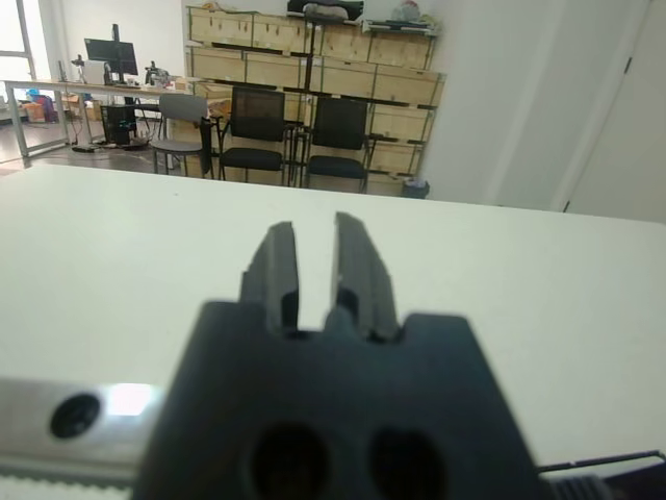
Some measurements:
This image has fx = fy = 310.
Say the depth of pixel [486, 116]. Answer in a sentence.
Pixel [486, 116] has a depth from the camera of 2.45 metres.
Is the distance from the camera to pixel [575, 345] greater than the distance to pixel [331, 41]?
No
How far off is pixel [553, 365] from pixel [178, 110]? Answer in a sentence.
Taking depth into account, pixel [178, 110] and pixel [553, 365] are 2.42 metres apart.
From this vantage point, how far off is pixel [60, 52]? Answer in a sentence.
Along the camera's viewing axis, pixel [60, 52] is 3.09 metres out.
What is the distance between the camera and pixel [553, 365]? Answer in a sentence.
Pixel [553, 365] lies at roughly 0.26 metres from the camera.
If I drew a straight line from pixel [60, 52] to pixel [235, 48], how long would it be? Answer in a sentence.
In the real scene, pixel [60, 52] and pixel [235, 48] are separated by 2.14 metres, point to point.
